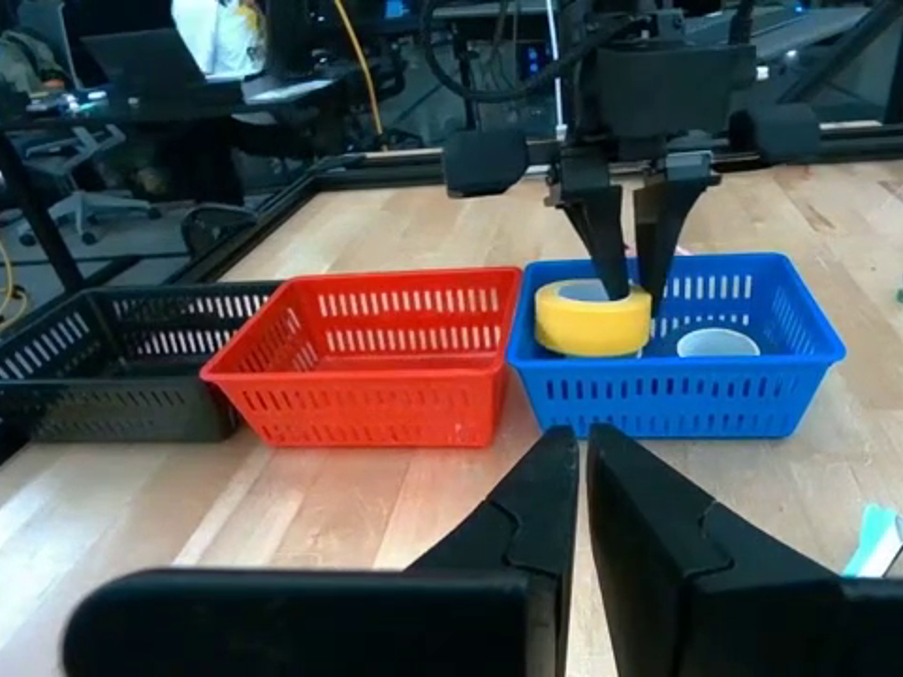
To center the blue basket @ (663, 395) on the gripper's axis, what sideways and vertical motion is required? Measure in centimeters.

Right: 6 centimeters, then down: 7 centimeters.

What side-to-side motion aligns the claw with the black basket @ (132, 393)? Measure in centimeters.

Left: 21 centimeters.

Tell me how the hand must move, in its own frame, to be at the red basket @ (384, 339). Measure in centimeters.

Left: 10 centimeters, then down: 8 centimeters, then forward: 28 centimeters.

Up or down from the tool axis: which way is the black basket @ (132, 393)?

Down.

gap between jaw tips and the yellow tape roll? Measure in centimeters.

21 centimeters.

